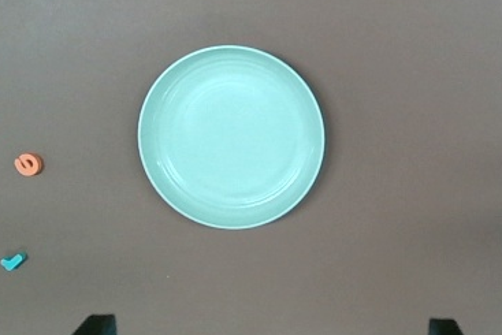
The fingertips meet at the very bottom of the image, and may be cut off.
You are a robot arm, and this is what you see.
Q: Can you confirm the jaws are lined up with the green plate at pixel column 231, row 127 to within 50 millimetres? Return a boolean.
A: false
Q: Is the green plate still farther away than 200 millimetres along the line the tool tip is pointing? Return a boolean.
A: true
